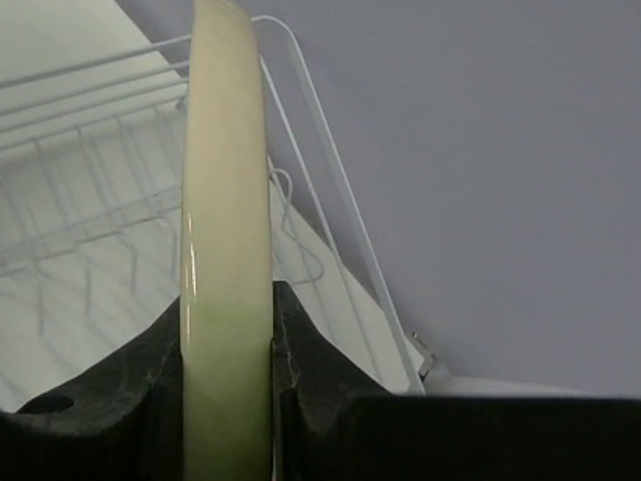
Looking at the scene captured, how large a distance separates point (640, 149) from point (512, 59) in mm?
75

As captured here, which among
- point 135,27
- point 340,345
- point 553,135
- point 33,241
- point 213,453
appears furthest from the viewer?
point 340,345

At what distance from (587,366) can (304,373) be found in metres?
0.436

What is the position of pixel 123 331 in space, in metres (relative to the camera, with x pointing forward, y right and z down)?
(0.423, -0.140, 0.064)

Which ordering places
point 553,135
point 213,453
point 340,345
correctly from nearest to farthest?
point 213,453
point 553,135
point 340,345

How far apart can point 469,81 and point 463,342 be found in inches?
10.95

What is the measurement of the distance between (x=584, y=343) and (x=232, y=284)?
0.404 meters

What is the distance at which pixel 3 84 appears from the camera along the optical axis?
39.2cm

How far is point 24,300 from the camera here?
0.388 m

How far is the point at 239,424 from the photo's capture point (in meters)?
0.100

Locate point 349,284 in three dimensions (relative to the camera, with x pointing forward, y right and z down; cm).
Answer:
(54.9, 2.5, 3.9)

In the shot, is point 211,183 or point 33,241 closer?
point 211,183

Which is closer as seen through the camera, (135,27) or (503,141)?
(503,141)

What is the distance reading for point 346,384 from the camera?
0.085 m

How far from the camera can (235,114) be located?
125 mm

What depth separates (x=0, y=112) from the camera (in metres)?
0.387

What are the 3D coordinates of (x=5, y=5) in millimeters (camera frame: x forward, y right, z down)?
(399, -220, -164)

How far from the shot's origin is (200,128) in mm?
121

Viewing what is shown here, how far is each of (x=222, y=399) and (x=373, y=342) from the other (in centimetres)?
46.7

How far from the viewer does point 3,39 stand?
0.396 metres

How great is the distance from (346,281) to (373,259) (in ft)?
0.119

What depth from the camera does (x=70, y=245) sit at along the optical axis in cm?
40.8

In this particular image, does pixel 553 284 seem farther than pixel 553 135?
Yes
